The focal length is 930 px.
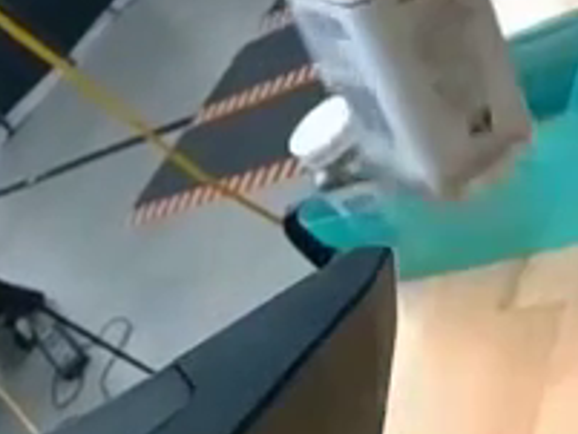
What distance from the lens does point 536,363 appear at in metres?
0.446

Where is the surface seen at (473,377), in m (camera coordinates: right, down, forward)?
(0.093, 0.081, 0.471)

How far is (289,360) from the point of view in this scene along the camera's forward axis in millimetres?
77

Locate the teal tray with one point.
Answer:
[501, 182]

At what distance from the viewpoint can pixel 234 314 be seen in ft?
8.365

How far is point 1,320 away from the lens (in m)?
3.229

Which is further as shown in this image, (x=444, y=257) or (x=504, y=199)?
(x=444, y=257)

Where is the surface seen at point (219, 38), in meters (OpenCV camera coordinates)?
(-0.295, -0.804, 4.329)

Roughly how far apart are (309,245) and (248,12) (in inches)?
147.58

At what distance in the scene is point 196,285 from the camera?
9.245 ft

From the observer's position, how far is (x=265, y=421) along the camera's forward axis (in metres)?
0.070

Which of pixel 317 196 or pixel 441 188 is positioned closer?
pixel 441 188

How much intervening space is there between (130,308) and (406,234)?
8.367 ft

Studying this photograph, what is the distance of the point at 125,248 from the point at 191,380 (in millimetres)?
3352

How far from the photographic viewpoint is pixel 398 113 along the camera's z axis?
0.813ft

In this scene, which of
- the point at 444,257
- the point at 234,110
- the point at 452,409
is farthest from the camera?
the point at 234,110

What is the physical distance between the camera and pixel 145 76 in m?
4.706

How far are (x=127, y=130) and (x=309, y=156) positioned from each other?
3.865m
